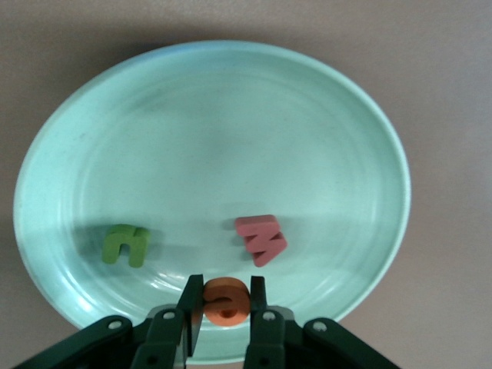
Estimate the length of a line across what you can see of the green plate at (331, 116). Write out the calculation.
Actual size ≈ 18.2 cm
Edges: (17, 185), (409, 180)
Size in pixels = √((409 - 17)² + (185 - 180)²) = 392 px
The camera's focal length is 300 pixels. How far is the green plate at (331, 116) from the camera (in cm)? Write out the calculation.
Depth = focal length × actual size / size in pixels = 300 × 18.2 / 392 = 13.9 cm
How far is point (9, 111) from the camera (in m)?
0.14
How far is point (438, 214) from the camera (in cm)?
20.1
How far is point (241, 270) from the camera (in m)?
0.19
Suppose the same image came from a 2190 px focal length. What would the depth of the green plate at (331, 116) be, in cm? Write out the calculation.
Depth = focal length × actual size / size in pixels = 2190 × 18.2 / 392 = 101.7 cm
